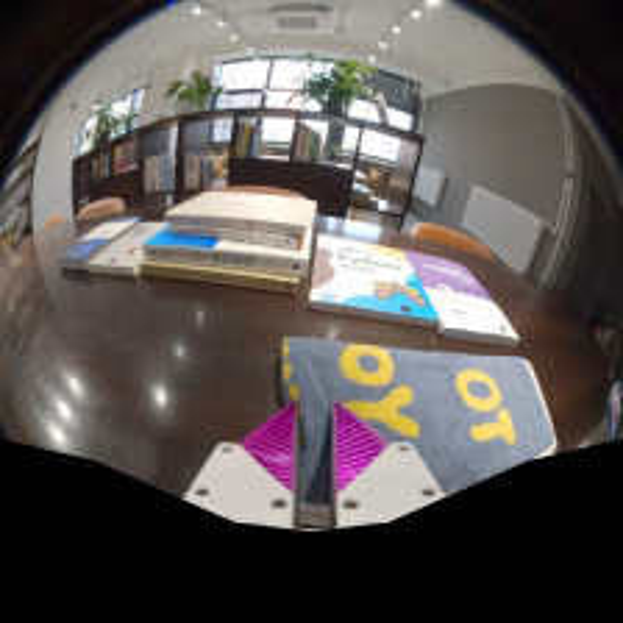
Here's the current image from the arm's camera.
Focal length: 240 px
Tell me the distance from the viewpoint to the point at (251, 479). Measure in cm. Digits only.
7.3
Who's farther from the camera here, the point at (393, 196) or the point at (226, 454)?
point at (393, 196)
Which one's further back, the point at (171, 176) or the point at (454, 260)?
point at (171, 176)
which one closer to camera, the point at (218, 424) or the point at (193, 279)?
point at (218, 424)
